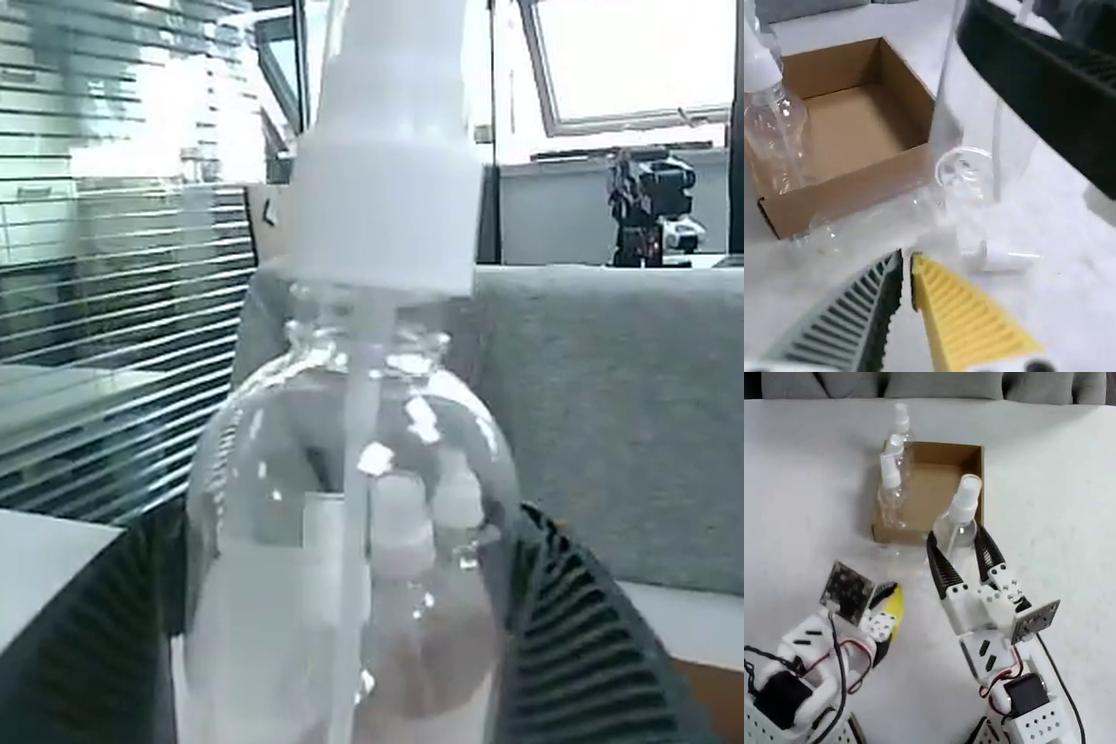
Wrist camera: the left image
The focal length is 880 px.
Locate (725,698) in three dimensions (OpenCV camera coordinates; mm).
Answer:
(140, 129, 355)

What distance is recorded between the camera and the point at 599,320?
1.609ft

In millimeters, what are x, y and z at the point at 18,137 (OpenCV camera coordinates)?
(-433, -288, 1070)

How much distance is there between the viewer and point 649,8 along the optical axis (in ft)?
8.405

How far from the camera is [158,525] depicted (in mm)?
120

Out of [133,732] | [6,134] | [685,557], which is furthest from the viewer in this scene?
[6,134]

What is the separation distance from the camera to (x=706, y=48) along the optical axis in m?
2.521

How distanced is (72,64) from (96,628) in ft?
3.896

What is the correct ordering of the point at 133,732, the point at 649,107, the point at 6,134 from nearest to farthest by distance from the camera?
the point at 133,732 < the point at 6,134 < the point at 649,107

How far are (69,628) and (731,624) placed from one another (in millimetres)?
457

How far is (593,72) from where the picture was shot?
2649mm

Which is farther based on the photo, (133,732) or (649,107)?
(649,107)

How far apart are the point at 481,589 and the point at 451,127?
0.188 feet

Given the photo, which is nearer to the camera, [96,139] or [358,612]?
[358,612]

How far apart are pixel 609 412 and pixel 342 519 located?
40.8cm

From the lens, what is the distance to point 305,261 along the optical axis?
0.333 feet

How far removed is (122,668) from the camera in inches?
3.70

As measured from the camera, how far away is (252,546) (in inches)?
4.36

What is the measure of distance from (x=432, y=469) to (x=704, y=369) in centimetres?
39.5

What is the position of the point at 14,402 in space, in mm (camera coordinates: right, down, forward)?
(-438, 38, 1067)

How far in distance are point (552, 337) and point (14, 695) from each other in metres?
0.441

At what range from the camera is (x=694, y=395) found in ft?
1.548
